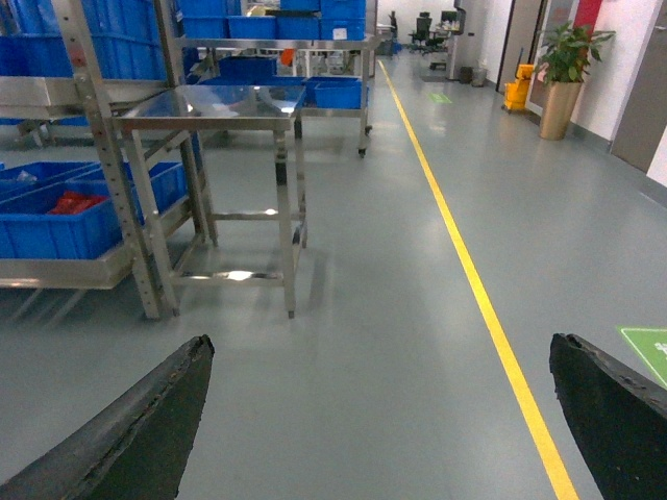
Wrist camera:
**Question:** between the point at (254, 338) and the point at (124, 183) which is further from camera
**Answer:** My answer is the point at (254, 338).

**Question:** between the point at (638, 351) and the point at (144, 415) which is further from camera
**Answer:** My answer is the point at (638, 351).

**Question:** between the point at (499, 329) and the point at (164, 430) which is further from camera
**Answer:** My answer is the point at (499, 329).

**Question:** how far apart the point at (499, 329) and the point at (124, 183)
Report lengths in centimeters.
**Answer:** Roughly 144 cm in a straight line.

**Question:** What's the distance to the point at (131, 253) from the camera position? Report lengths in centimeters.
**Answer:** About 147 cm.

